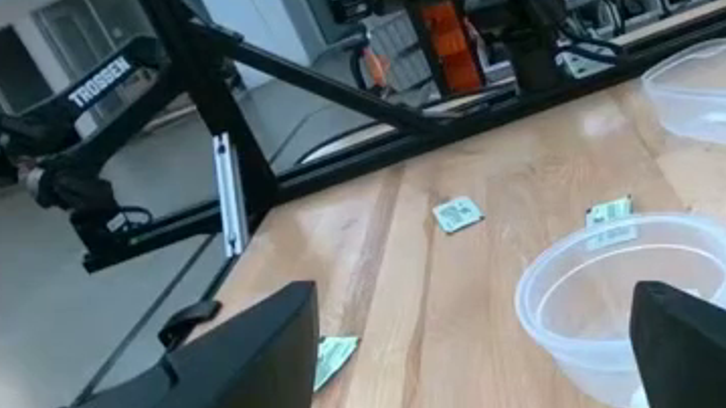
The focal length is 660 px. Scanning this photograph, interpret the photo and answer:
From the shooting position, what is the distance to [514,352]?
37.4cm

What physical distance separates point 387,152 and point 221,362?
69.6 centimetres

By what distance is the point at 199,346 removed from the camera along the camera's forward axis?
81 millimetres

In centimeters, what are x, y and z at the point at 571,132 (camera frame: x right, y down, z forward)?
(20.4, -7.0, 62.6)

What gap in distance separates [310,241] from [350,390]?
0.27 metres

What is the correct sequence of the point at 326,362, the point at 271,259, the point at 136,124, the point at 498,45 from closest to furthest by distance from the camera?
1. the point at 326,362
2. the point at 271,259
3. the point at 498,45
4. the point at 136,124

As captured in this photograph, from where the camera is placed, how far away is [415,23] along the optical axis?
9.118 feet

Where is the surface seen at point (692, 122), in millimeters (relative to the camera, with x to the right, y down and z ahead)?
(267, -66, 508)

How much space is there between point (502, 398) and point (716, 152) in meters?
0.27

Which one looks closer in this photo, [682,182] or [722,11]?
[682,182]

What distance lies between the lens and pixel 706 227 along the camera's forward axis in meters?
0.31

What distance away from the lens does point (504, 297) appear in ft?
1.40

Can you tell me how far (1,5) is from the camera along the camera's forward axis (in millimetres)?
5070

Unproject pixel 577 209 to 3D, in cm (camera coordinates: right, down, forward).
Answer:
(16.4, 0.4, 48.8)

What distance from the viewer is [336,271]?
0.57m

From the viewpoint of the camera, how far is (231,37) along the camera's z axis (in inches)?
29.17

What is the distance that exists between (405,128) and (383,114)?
30mm

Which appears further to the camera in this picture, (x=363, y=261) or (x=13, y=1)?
(x=13, y=1)

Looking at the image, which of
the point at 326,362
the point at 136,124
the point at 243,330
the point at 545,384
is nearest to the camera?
the point at 243,330

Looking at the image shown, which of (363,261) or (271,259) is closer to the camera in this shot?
(363,261)

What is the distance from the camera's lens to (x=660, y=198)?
0.45 m

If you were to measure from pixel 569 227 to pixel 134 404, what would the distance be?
1.438 ft

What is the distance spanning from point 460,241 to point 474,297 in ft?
0.29
